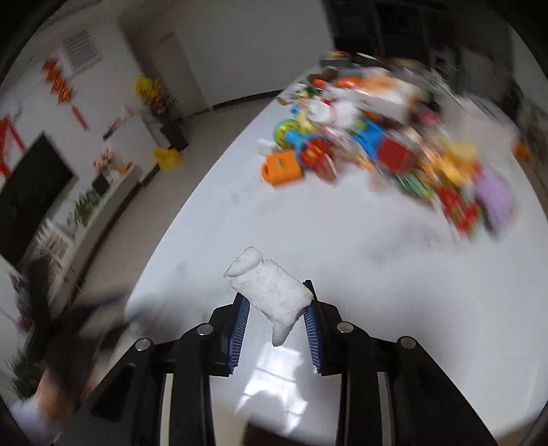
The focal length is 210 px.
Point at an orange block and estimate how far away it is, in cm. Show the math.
Position in the image: (283, 168)
Edge pixels: (262, 177), (297, 161)
Apparent span = sqrt((297 - 262)^2 + (177 - 161)^2) = 38 px
Physical span ≈ 6.6 cm
Depth = focal length * physical span / apparent span = 210 * 6.6 / 38 = 36.5 cm
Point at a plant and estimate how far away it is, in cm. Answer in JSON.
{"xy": [154, 93], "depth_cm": 185.6}
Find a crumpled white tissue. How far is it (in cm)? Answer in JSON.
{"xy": [271, 292], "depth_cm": 10.8}
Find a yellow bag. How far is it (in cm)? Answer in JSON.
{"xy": [168, 158], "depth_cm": 221.7}
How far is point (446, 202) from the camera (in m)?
0.22
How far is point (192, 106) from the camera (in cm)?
336.9
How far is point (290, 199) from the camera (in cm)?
33.2
